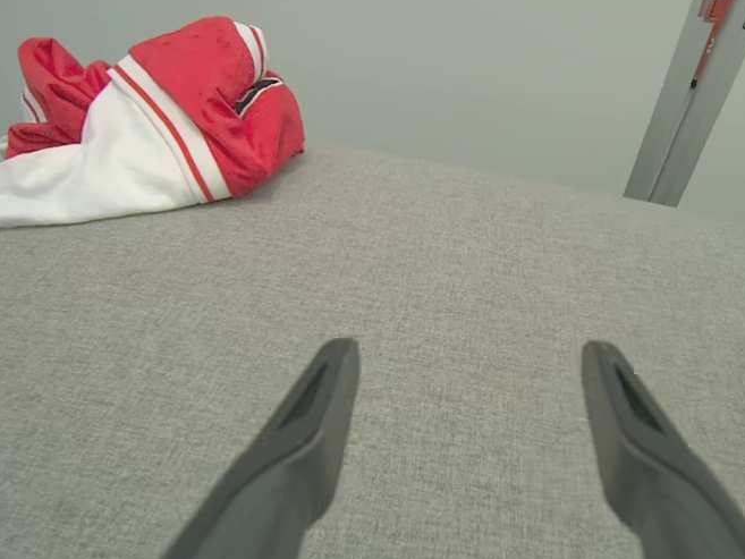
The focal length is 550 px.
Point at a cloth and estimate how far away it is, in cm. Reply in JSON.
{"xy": [158, 133], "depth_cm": 30.6}
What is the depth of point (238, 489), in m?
0.07
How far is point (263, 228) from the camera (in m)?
0.30
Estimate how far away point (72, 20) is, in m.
0.67
